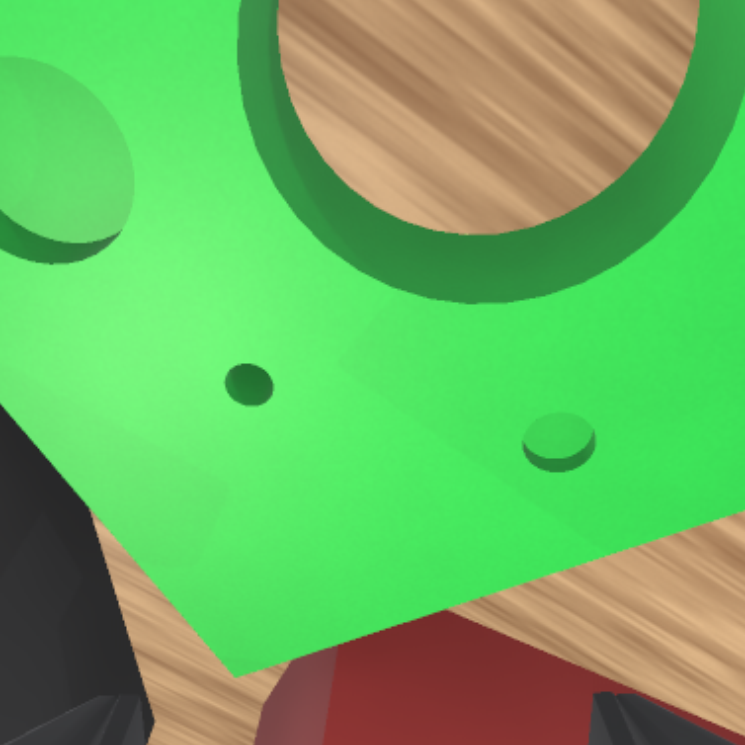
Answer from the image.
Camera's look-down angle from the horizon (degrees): 61°
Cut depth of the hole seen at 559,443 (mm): 3 mm
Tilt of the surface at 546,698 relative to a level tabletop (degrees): 90°
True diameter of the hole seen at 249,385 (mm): 7 mm
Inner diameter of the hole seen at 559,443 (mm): 10 mm
